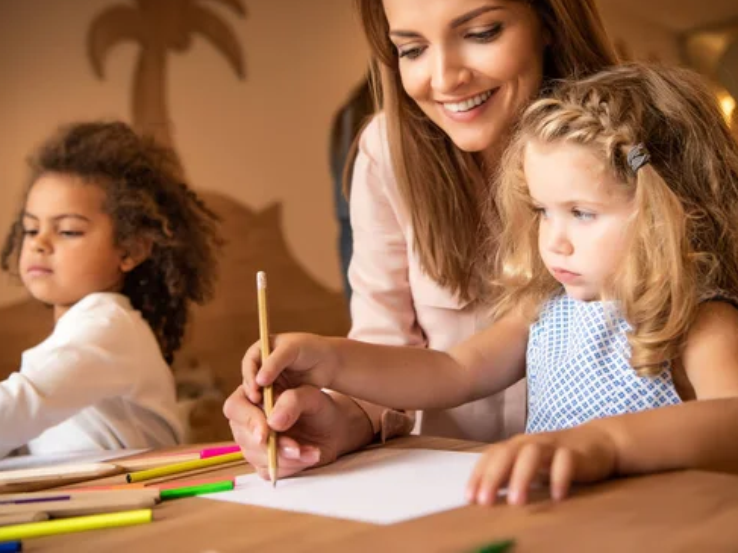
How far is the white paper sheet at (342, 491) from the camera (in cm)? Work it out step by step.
Opposite edges: (205, 496), (466, 496)
Actual size across the view ≈ 20.6 cm
Size in the image = 466 - 205 = 261 px
Focal length ≈ 1080 px
Distance from the camera = focal length * actual size / size in the image = 1080 * 20.6 / 261 = 85.2 cm
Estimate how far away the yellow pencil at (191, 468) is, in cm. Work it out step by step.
Opposite edges: (125, 479), (242, 455)
Actual size across the view ≈ 11.2 cm
Size in the image = sqrt((242 - 125)^2 + (479 - 455)^2) = 119 px
Distance from the camera = focal length * actual size / size in the image = 1080 * 11.2 / 119 = 101.6 cm
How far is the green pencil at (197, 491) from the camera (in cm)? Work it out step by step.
Opposite edges: (159, 495), (235, 484)
Actual size across the view ≈ 6.3 cm
Size in the image = sqrt((235 - 159)^2 + (495 - 484)^2) = 77 px
Distance from the camera = focal length * actual size / size in the image = 1080 * 6.3 / 77 = 88.4 cm
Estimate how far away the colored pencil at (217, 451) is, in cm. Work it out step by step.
Opposite edges: (199, 454), (239, 446)
Actual size across the view ≈ 4.1 cm
Size in the image = sqrt((239 - 199)^2 + (454 - 446)^2) = 41 px
Distance from the camera = focal length * actual size / size in the image = 1080 * 4.1 / 41 = 108.0 cm
